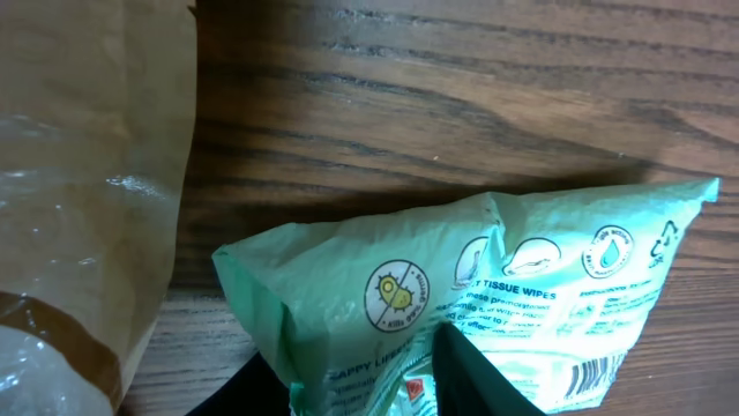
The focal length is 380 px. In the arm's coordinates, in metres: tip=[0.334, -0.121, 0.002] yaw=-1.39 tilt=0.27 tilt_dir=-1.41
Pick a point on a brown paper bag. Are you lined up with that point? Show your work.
Brown paper bag: at (98, 53)
Spot straight below the gripper: (366, 341)
Error right in the image: about -0.040 m
Error up in the image: about 0.069 m
Image right, in the arm's axes = (cos(yaw), sin(yaw)) = (cos(-1.39), sin(-1.39)) = (0.180, -0.984)
Image up, in the arm's axes = (-sin(yaw), cos(yaw)) = (0.984, 0.180)
Move = error right * image right + error up * image up = -0.040 * (0.180, -0.984) + 0.069 * (0.984, 0.180) = (0.061, 0.052) m
Goal = tip + move = (0.334, -0.121) + (0.061, 0.052) = (0.395, -0.069) m
Distance to move = sqrt(0.061^2 + 0.052^2) = 0.080 m
Lined up (within 0.02 m)? 0.080 >= 0.02, so no
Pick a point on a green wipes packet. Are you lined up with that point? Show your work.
Green wipes packet: at (535, 267)
Spot straight below the gripper: (366, 341)
Error right in the image: about 0.035 m
Error up in the image: about 0.024 m
Image right, in the arm's axes = (cos(yaw), sin(yaw)) = (cos(-1.39), sin(-1.39)) = (0.180, -0.984)
Image up, in the arm's axes = (-sin(yaw), cos(yaw)) = (0.984, 0.180)
Move = error right * image right + error up * image up = 0.035 * (0.180, -0.984) + 0.024 * (0.984, 0.180) = (0.030, -0.030) m
Goal = tip + move = (0.334, -0.121) + (0.030, -0.030) = (0.364, -0.151) m
Distance to move = sqrt(0.030^2 + (-0.030)^2) = 0.042 m
Lined up (within 0.02 m)? 0.042 >= 0.02, so no
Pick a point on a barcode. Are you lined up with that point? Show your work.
Barcode: at (594, 374)
Spot straight below the gripper: (366, 341)
Error right in the image: about 0.062 m
Error up in the image: about -0.015 m
Image right, in the arm's axes = (cos(yaw), sin(yaw)) = (cos(-1.39), sin(-1.39)) = (0.180, -0.984)
Image up, in the arm's axes = (-sin(yaw), cos(yaw)) = (0.984, 0.180)
Move = error right * image right + error up * image up = 0.062 * (0.180, -0.984) + (-0.015) * (0.984, 0.180) = (-0.004, -0.064) m
Goal = tip + move = (0.334, -0.121) + (-0.004, -0.064) = (0.330, -0.185) m
Distance to move = sqrt((-0.004)^2 + (-0.064)^2) = 0.064 m
Lined up (within 0.02 m)? 0.064 >= 0.02, so no
